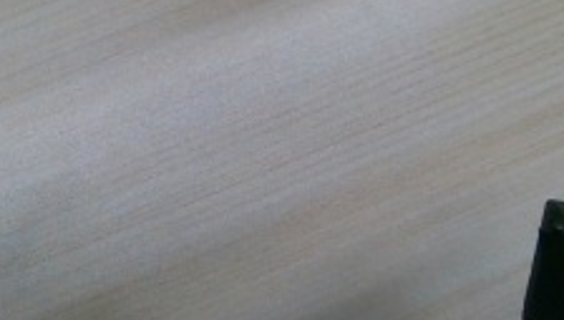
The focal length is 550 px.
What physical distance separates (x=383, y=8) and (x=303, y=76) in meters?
0.030

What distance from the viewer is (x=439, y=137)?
5.49 inches

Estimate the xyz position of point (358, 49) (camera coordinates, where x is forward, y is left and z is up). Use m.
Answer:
(0.145, -0.019, 0.028)

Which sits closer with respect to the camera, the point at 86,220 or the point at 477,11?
the point at 86,220

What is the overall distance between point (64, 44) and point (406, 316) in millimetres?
106

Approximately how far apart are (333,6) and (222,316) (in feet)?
0.277

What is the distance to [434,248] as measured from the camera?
0.130 meters

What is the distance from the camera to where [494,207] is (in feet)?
0.444

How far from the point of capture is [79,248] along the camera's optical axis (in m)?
0.120

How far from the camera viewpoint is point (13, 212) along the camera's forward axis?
0.120 m

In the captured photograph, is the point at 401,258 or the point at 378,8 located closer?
the point at 401,258

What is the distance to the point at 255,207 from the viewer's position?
0.420 feet

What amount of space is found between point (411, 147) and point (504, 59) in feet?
0.117

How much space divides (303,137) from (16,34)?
0.078m

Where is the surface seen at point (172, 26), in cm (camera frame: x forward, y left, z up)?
(14.1, 2.9, 3.5)

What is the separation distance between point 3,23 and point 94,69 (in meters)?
0.028

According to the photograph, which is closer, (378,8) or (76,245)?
(76,245)

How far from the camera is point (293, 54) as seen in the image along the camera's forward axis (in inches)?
5.60

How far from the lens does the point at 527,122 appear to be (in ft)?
0.471

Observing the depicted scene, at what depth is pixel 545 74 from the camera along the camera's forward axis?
0.149 metres

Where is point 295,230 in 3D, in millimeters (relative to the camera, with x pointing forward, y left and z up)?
(128, -3, -16)
